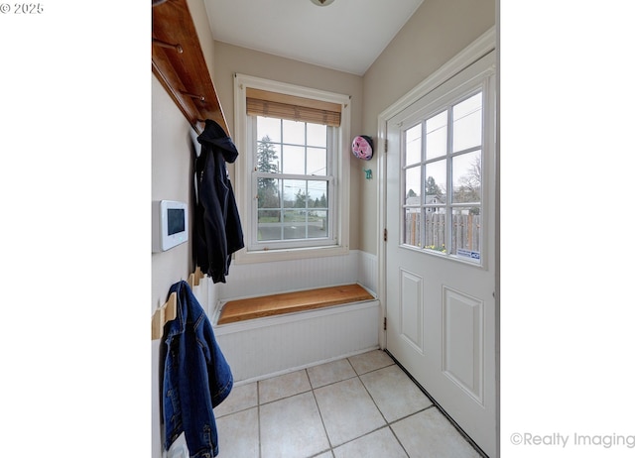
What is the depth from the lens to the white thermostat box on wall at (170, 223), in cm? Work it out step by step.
Edge pixels: (165, 200), (165, 251)
Real size across the line of sight ≈ 14.9 cm
Apparent size = 251 − 200 = 51 px
Focal length ≈ 220 px
Depth = focal length × real size / apparent size = 220 × 14.9 / 51 = 64.3 cm
